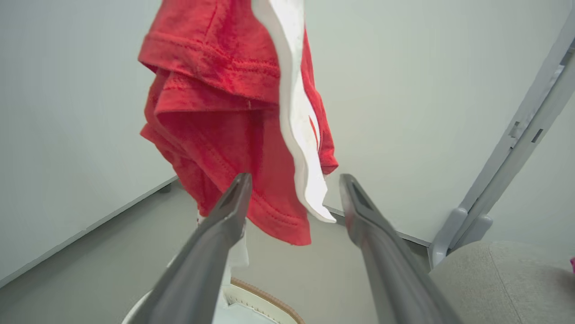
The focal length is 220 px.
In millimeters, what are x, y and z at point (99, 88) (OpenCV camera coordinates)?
(-473, -225, 535)

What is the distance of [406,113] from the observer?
0.60 metres

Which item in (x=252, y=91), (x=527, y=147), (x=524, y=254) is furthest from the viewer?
(x=527, y=147)

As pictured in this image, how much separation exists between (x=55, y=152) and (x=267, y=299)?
58.6cm

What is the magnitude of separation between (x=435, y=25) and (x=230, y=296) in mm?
773

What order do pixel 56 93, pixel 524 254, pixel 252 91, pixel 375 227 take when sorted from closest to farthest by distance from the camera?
pixel 375 227 < pixel 252 91 < pixel 524 254 < pixel 56 93

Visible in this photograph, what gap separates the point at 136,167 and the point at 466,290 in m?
0.89

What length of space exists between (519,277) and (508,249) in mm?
71

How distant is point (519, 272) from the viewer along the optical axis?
32.3 cm

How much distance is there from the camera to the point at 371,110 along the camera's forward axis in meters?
0.64

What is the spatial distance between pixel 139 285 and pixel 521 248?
87.6 cm

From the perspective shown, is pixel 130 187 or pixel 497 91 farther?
pixel 130 187

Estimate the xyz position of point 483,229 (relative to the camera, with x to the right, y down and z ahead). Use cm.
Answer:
(59.5, 15.5, 64.6)

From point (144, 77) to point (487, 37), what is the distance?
2.914ft

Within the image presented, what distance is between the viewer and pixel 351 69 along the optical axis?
0.61 m

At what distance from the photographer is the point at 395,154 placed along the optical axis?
663mm

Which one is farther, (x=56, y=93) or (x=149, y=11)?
(x=149, y=11)

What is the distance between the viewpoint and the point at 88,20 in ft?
1.54

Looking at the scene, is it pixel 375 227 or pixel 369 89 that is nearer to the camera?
pixel 375 227

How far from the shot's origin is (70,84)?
476 mm

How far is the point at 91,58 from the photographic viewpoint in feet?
1.64

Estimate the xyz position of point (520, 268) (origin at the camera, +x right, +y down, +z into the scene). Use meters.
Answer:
(0.371, 0.143, 0.327)

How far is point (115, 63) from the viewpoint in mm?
552
